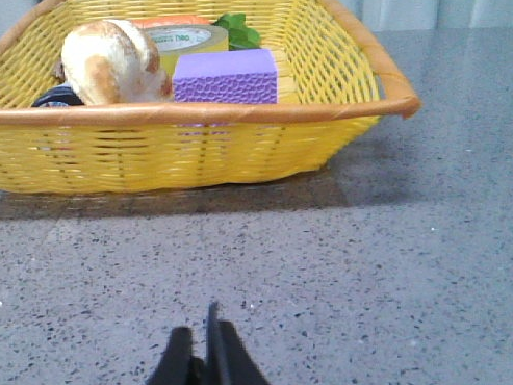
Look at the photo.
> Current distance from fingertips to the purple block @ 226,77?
Around 209 millimetres
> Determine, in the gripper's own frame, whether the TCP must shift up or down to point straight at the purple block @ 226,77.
Up
